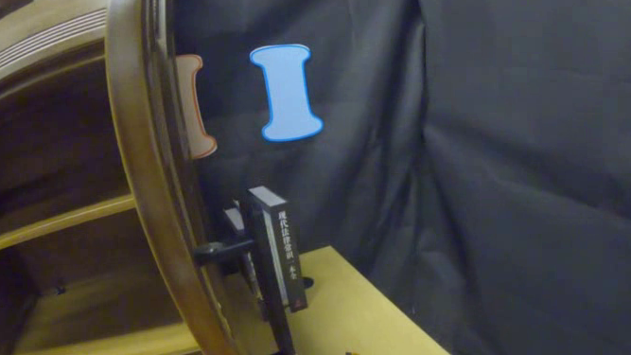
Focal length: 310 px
Estimate the true distance between the table at pixel (372, 330) and pixel (482, 215).
501 millimeters

Could you work out the distance between pixel (575, 261) and pixel (531, 338)?
290 millimeters

Can you tell how far the table at pixel (372, 330) is from the camera?
442 millimeters

